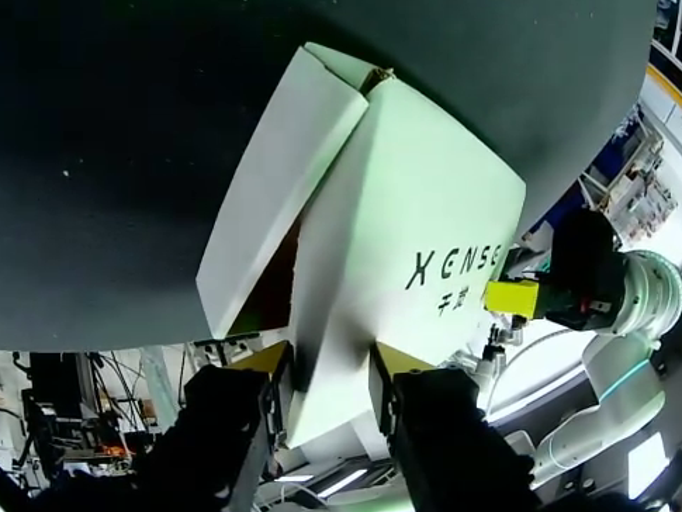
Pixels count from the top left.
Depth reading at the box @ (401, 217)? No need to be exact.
9 cm
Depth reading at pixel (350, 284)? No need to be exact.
9 cm
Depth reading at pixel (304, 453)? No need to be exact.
525 cm
